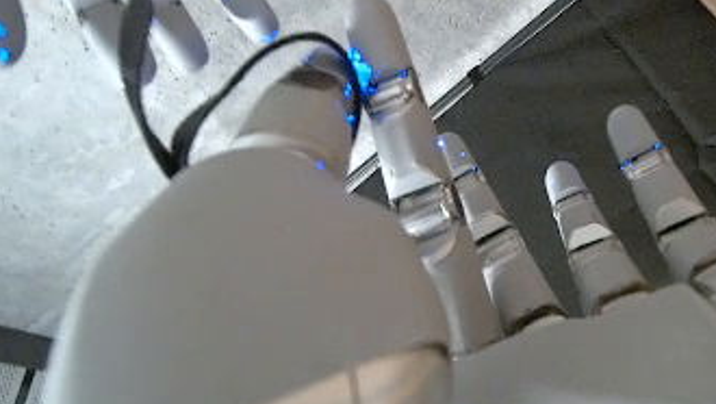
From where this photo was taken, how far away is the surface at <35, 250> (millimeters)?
Roughly 1160 mm.
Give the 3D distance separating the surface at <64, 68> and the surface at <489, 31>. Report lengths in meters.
Roughly 0.68 m.
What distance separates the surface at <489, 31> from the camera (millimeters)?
Roughly 838 mm.
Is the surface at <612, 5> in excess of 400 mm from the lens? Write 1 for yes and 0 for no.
1
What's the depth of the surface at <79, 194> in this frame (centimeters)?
Roughly 106 cm.
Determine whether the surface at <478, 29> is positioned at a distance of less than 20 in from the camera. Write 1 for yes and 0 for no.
0
